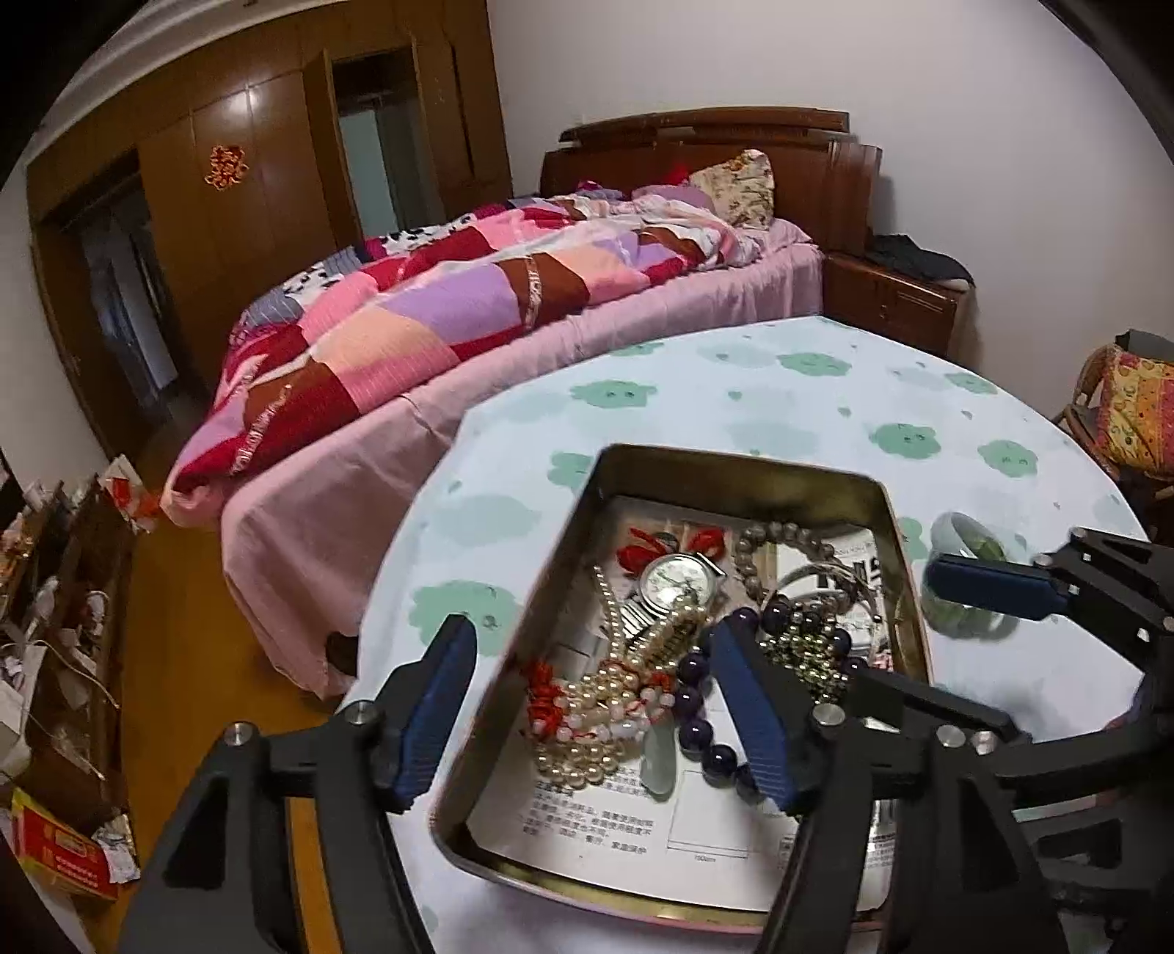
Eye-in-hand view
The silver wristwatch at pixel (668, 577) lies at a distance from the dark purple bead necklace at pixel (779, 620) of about 2 inches.
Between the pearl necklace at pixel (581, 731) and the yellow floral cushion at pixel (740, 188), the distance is 73 inches.
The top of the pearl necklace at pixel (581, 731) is 1 inch above the work surface.
